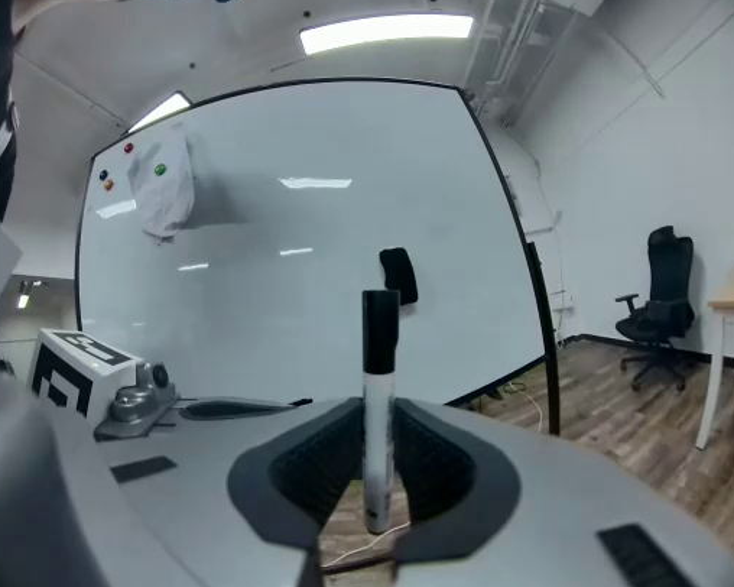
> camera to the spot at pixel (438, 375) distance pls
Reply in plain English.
The camera sees the spot at pixel (438, 375) at a depth of 440 millimeters.
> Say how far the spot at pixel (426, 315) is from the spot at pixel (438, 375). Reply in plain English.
In the real scene, the spot at pixel (426, 315) and the spot at pixel (438, 375) are separated by 133 millimeters, point to point.
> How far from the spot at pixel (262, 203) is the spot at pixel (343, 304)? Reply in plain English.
The vector from the spot at pixel (343, 304) to the spot at pixel (262, 203) has a length of 272 millimeters.
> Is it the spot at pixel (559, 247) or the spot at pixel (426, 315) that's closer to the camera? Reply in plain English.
Of the spot at pixel (559, 247) and the spot at pixel (426, 315), nearest the camera position is the spot at pixel (426, 315).
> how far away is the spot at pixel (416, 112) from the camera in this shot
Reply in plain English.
The distance from the camera to the spot at pixel (416, 112) is 498 millimeters.
